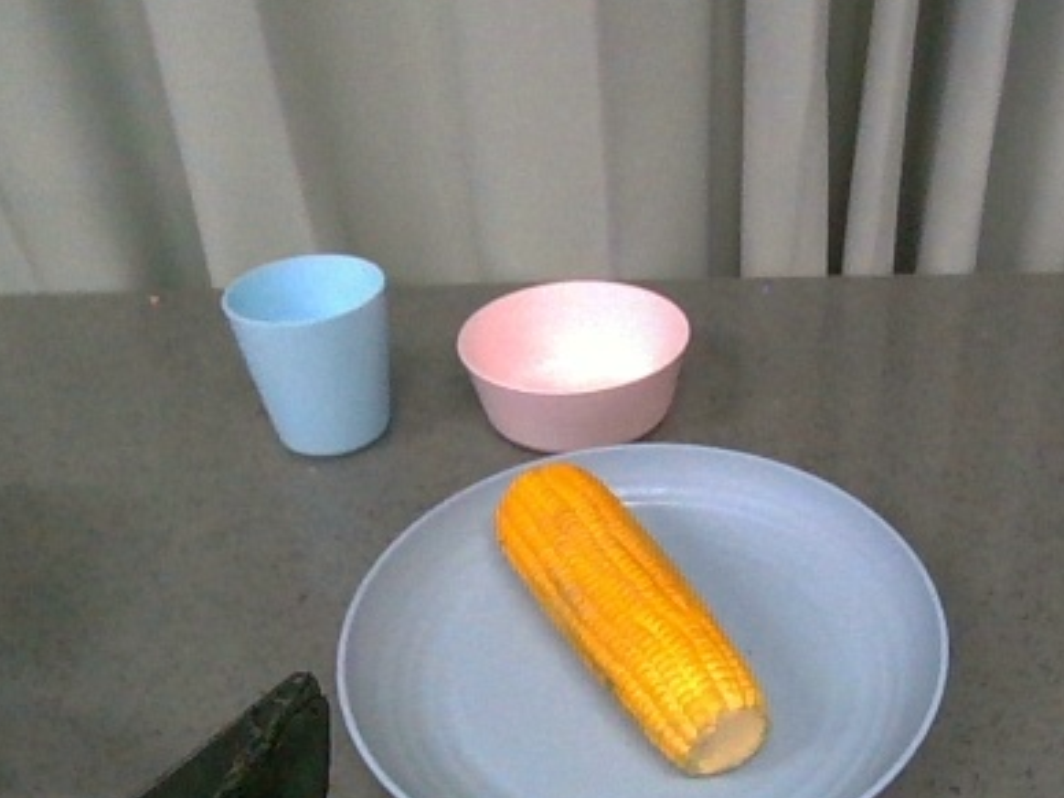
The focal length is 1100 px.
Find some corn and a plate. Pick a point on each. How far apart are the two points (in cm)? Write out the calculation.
Corn: pixel (579, 549), depth ≈ 41.1 cm
Plate: pixel (481, 722), depth ≈ 39.6 cm
Gap across the image ≈ 7.1 cm
Depth gap = 41.1 - 39.6 = 1.5 cm
Total distance = √(gap across the image² + depth gap²) = √(7.1² + 1.5²) = 7.3 cm
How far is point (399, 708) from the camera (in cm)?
38.9
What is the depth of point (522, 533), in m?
0.43
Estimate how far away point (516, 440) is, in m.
0.56
